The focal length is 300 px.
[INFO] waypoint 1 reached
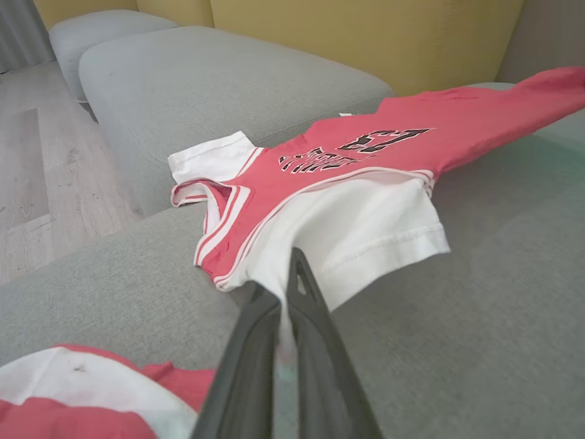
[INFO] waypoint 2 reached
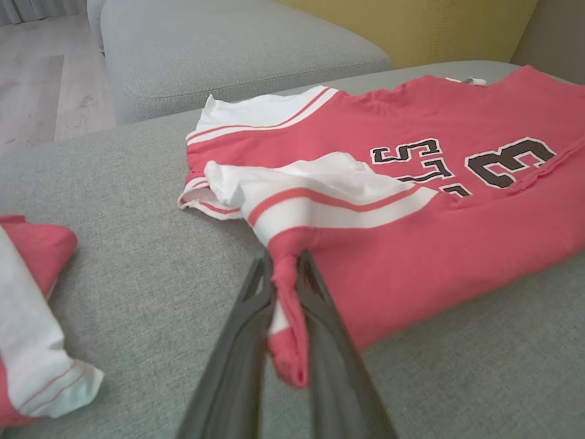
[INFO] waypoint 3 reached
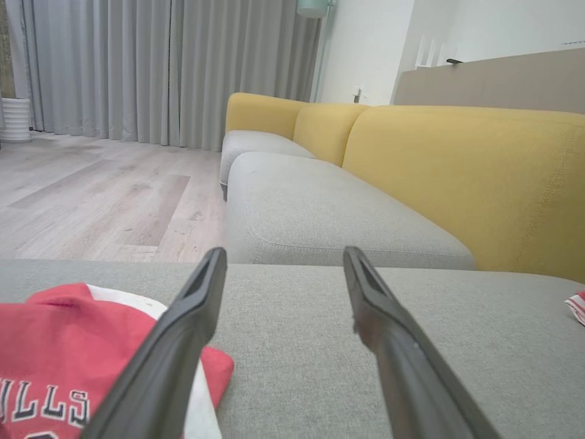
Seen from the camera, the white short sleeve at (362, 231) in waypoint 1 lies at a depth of 13.0 centimeters.
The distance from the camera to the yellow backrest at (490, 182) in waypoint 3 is 74.2 centimeters.
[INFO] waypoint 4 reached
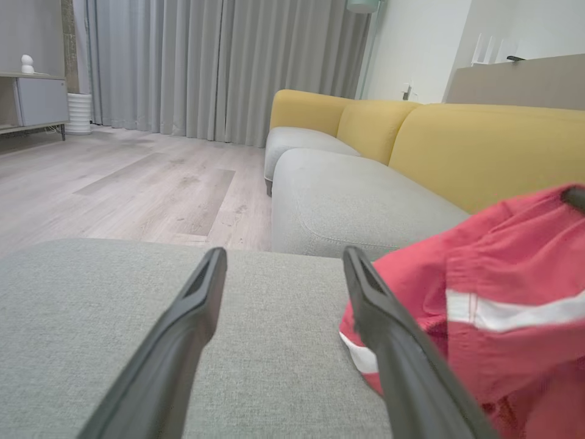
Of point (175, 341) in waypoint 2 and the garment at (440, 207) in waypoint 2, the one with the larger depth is the garment at (440, 207) in waypoint 2.
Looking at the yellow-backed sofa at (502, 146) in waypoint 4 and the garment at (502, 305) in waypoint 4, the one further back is the yellow-backed sofa.
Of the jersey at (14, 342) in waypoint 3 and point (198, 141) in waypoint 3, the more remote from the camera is point (198, 141) in waypoint 3.
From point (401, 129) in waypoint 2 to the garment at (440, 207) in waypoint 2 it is 12.3 centimeters.
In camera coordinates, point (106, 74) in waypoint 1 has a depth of 79.8 centimeters.
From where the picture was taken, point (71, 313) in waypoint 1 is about 21.5 centimeters away.
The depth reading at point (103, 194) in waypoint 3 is 157.8 centimeters.
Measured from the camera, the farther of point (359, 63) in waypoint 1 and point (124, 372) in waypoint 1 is point (359, 63) in waypoint 1.
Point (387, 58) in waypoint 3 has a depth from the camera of 187.7 centimeters.
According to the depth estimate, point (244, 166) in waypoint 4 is 248.3 centimeters from the camera.
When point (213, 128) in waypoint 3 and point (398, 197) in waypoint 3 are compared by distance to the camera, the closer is point (398, 197) in waypoint 3.
